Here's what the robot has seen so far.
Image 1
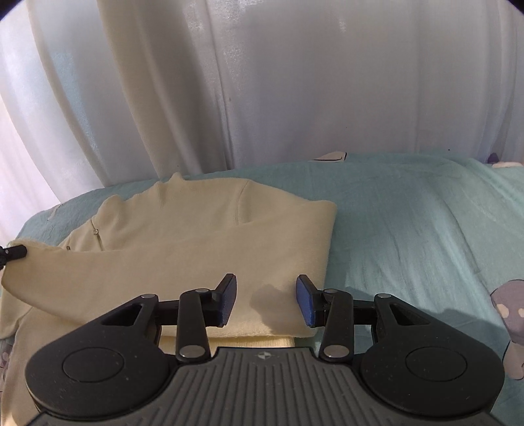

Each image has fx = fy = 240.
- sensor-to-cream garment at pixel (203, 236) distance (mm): 243
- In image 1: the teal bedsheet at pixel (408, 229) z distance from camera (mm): 196
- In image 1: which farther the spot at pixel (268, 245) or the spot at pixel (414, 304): spot at pixel (268, 245)
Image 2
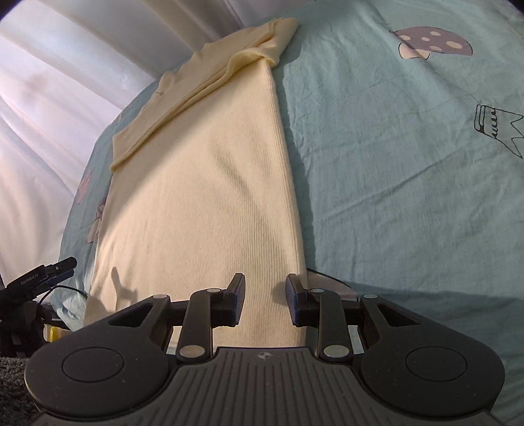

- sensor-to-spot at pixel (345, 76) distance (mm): 195
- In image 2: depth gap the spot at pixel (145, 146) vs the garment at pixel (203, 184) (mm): 146
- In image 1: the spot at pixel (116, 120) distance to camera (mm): 352
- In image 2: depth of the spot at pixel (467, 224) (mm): 104
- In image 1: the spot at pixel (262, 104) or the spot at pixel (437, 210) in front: spot at pixel (437, 210)
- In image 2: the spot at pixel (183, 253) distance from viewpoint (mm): 214
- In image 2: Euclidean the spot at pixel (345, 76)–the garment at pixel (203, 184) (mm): 175
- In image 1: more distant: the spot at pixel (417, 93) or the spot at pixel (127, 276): spot at pixel (417, 93)
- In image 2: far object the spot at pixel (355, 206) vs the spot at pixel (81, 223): spot at pixel (81, 223)
